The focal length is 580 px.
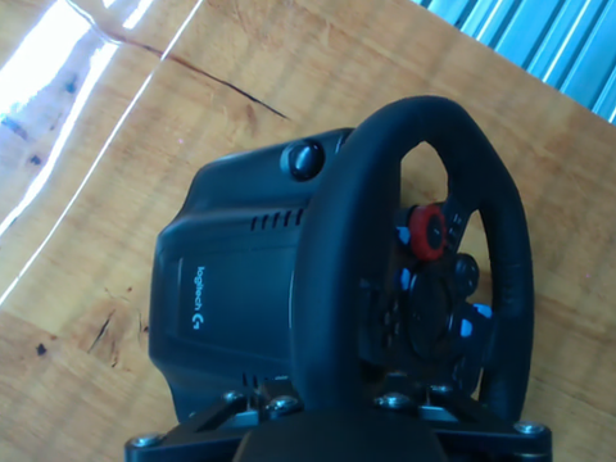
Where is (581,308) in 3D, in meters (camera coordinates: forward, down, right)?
(0.550, 0.076, 0.267)

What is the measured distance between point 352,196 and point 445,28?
0.351m

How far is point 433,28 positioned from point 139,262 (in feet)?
1.174

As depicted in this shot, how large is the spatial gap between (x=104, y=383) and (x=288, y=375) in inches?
8.70

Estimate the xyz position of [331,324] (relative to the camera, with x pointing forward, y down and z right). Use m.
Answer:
(0.280, 0.045, 0.012)

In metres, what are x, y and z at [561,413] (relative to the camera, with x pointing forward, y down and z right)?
(0.540, 0.174, 0.241)

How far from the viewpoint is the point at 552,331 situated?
0.546m

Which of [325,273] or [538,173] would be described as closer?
[325,273]

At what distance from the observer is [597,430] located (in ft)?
1.774

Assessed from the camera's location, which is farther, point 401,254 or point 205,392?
point 205,392

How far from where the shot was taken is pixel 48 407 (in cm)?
51.7

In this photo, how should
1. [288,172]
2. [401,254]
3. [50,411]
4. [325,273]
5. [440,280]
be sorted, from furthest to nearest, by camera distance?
[50,411] > [288,172] > [440,280] > [401,254] > [325,273]

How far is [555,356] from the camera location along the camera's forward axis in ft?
1.787

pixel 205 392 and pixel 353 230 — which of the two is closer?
pixel 353 230

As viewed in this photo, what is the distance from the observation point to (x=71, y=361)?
0.521m

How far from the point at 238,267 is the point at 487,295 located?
252 millimetres

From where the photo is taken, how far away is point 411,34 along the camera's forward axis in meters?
0.564

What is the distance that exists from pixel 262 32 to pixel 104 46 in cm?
14.4

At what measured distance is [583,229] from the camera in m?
0.557

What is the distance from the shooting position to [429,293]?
36.9cm

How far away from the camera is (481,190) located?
413 millimetres

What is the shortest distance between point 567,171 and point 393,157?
1.081 feet

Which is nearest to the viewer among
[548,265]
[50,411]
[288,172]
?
[288,172]
